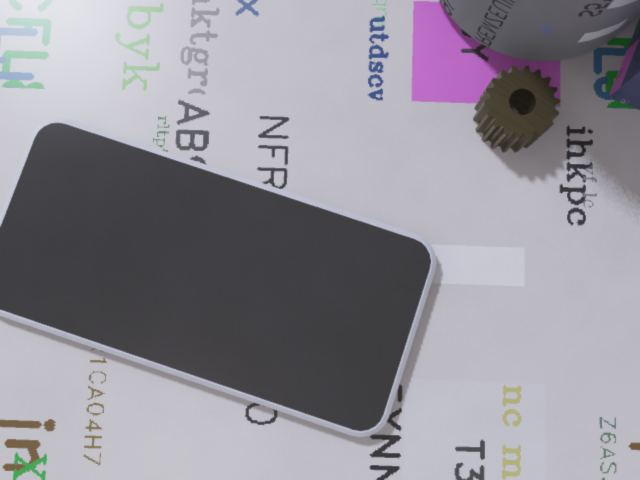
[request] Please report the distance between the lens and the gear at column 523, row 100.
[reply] 26.6 centimetres
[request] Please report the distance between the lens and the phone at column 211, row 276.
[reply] 26.1 centimetres
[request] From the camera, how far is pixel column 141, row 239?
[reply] 26.3 centimetres
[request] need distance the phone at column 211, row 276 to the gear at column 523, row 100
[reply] 11.9 centimetres
